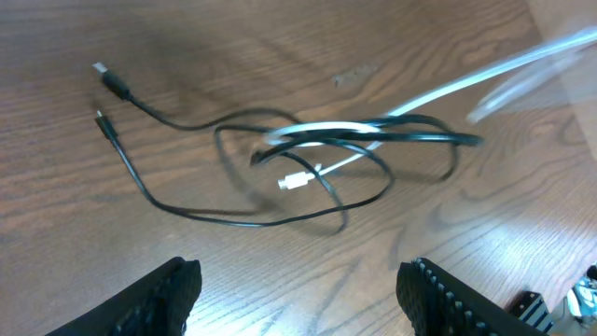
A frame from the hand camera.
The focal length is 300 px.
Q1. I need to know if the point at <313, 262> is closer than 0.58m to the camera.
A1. Yes.

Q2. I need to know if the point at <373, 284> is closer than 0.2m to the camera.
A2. No.

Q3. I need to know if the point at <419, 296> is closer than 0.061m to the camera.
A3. No.

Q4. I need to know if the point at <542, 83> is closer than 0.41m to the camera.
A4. No.

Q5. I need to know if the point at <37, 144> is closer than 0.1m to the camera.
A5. No.

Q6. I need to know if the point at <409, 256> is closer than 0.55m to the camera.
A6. Yes.

